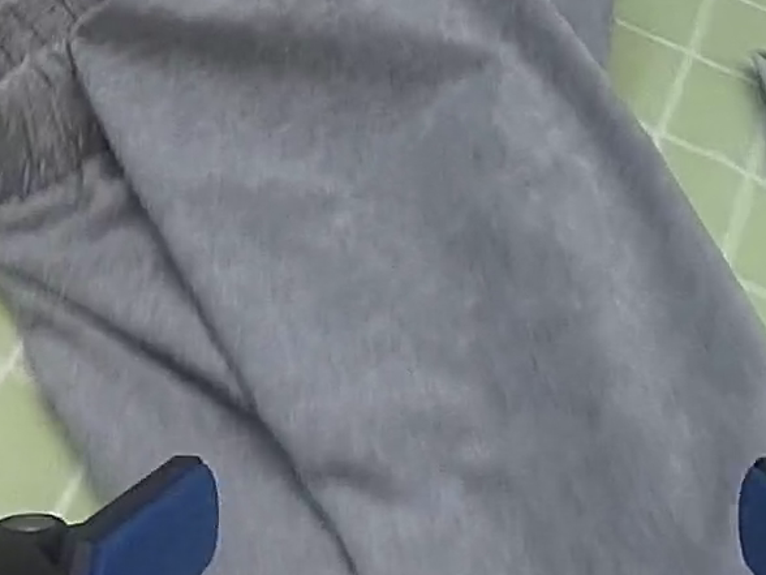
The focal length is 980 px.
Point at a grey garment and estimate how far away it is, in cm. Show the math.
Position in the image: (504, 374)
Edges: (110, 470), (657, 155)
Size in pixels = sqrt((657 - 110)^2 + (470 - 155)^2) = 631 px
Physical size ≈ 18.6 cm
Depth = focal length * physical size / size in pixels = 980 * 18.6 / 631 = 28.9 cm
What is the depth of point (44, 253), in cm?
27.8
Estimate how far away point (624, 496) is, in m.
0.27
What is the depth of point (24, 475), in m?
0.26
